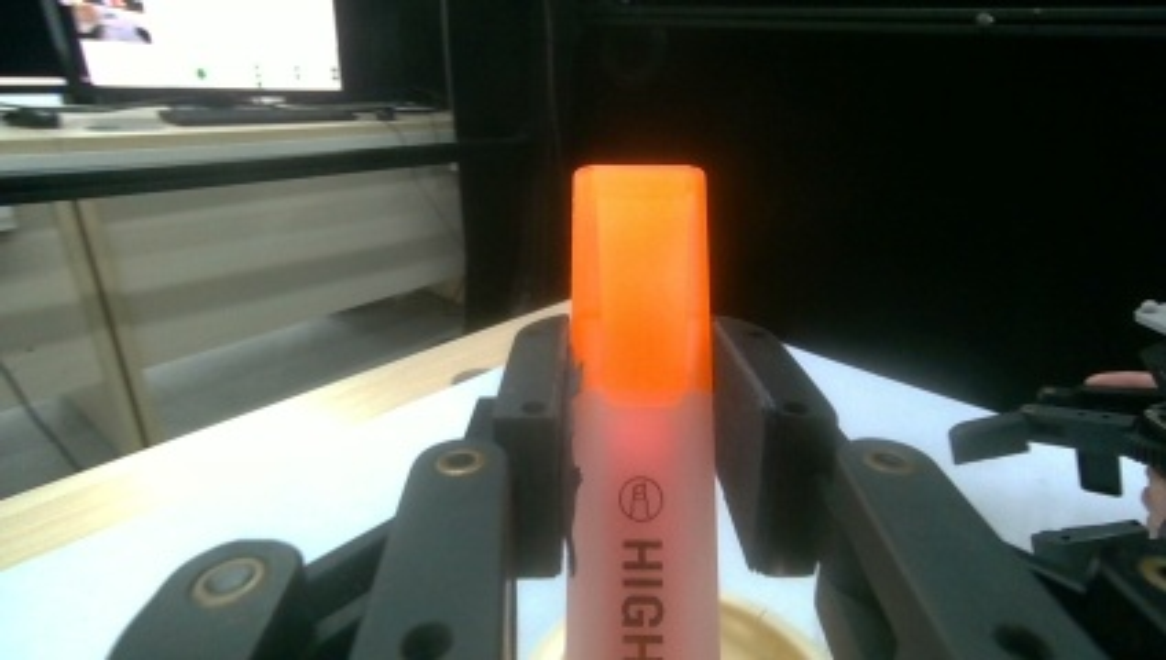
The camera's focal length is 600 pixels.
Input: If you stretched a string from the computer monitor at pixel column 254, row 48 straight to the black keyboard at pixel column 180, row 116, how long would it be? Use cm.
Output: 29.4 cm
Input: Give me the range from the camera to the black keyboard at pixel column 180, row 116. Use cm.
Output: 132.6 cm
